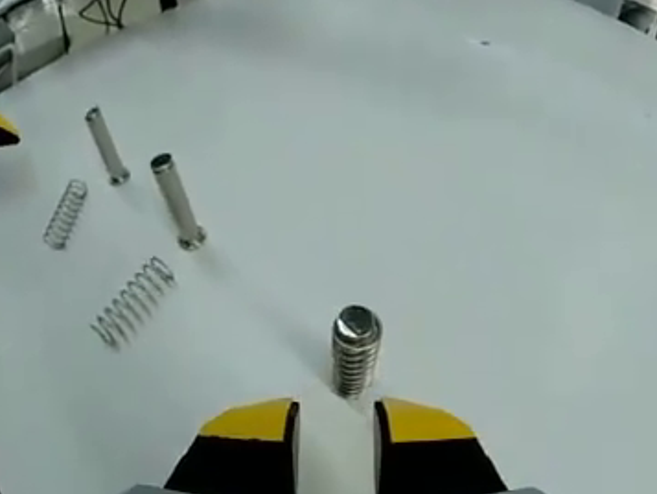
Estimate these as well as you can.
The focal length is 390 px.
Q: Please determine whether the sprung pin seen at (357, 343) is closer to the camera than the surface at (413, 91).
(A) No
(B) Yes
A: (B) Yes
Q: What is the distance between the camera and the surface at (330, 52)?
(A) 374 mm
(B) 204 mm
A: (A) 374 mm
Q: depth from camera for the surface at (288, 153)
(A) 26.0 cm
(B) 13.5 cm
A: (A) 26.0 cm
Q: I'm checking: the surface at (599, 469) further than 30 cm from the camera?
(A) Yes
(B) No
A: (B) No
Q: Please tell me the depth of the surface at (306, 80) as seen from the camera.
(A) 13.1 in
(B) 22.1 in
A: (A) 13.1 in
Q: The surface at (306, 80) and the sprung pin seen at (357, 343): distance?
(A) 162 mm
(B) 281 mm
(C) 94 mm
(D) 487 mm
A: (B) 281 mm
